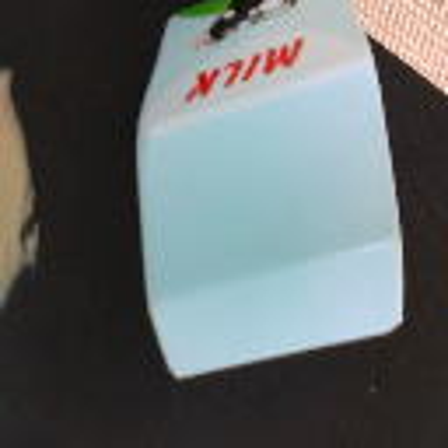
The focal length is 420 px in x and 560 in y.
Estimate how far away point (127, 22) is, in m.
0.13
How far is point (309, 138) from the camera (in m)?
0.08
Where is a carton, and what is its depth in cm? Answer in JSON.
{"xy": [264, 201], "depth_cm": 7.9}
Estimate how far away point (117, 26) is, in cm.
12.6
